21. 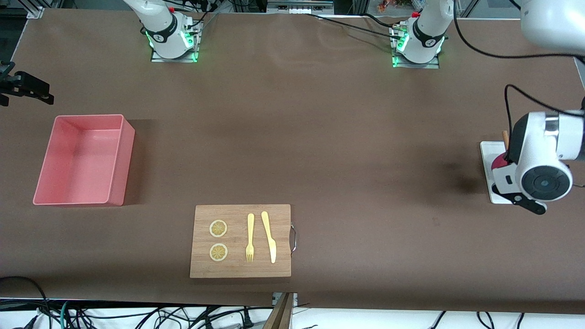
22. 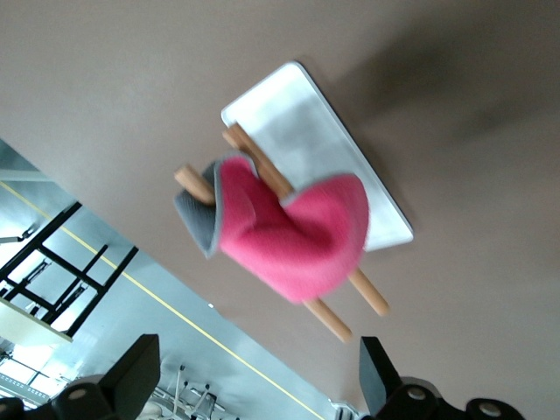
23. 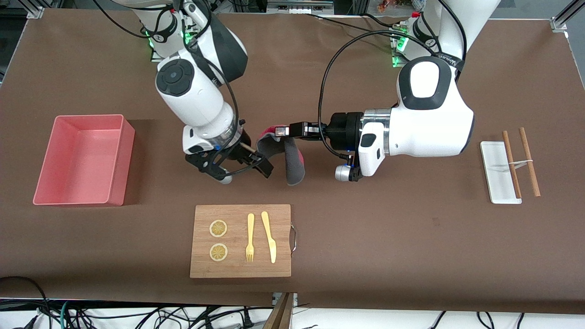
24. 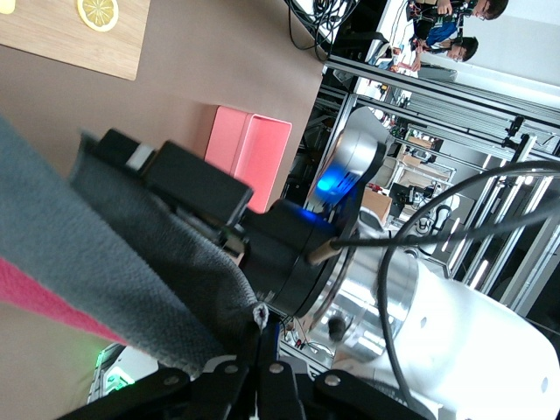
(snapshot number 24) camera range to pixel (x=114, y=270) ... 6.1 in
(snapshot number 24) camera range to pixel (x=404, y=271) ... 9.4 in
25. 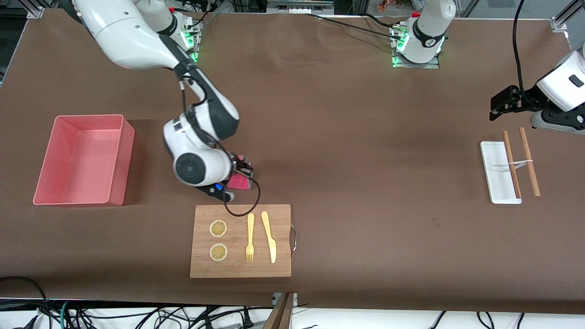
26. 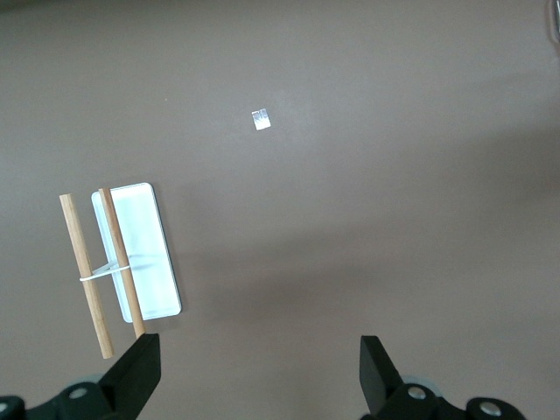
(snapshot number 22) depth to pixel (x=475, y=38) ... 9.7 in
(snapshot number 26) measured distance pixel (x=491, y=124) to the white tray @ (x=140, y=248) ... 24.9 in
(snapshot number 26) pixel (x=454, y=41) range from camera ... 21.2 in
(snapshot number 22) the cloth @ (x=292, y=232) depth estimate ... 10.4 in
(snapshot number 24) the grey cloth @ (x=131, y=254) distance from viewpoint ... 6.3 in
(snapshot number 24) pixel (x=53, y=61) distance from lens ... 17.7 in
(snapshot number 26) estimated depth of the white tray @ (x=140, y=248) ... 23.4 in
